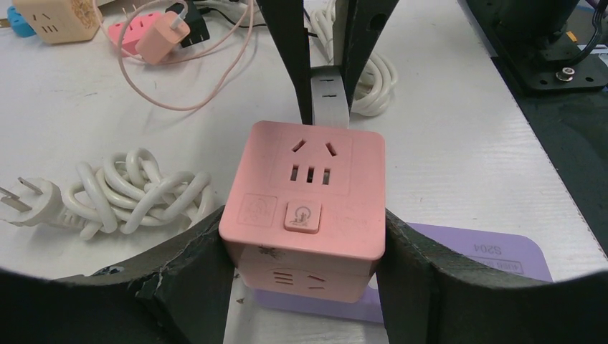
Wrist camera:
Operator: lateral delta fingertips to the black plug adapter
[cm]
Robot: Left by 12.3 centimeters
Operator: Along the approach axis only, how far from the fingertips to the black plug adapter (cm)?
Robot: Roughly 25.5 centimeters
